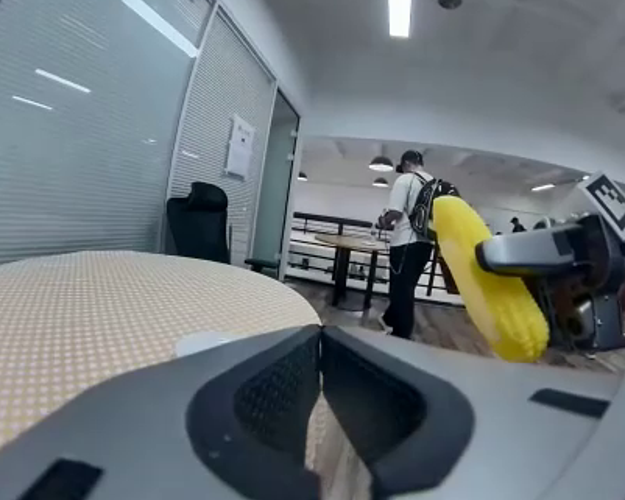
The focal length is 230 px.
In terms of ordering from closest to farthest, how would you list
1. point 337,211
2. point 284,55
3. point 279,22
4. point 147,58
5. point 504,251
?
1. point 504,251
2. point 147,58
3. point 279,22
4. point 284,55
5. point 337,211

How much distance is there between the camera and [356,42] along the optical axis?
94.66 inches

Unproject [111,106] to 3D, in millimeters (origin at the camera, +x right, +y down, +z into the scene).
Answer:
(-909, -604, 732)

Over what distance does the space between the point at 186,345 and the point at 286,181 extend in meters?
2.88

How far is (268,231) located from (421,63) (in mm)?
3153

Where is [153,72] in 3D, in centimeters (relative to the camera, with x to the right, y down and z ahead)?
(-83.1, -88.3, 85.6)

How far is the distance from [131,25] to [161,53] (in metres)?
0.23

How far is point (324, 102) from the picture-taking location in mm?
2952

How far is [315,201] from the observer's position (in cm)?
411.8

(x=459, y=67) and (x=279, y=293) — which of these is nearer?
(x=279, y=293)

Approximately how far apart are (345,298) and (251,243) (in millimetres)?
1334

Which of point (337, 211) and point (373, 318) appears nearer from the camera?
point (373, 318)

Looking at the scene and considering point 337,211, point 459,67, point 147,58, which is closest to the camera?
point 147,58

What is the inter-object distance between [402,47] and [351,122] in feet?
4.36

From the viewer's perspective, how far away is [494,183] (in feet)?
12.37

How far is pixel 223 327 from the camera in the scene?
1.670ft

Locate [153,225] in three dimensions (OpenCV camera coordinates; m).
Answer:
(-0.890, -0.116, 1.169)

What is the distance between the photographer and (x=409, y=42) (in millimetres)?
2281

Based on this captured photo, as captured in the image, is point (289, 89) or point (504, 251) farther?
point (289, 89)

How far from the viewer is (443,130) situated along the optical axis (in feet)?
8.54

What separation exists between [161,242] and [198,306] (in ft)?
2.96

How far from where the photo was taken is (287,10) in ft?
5.90

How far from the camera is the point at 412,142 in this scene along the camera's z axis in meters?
2.75
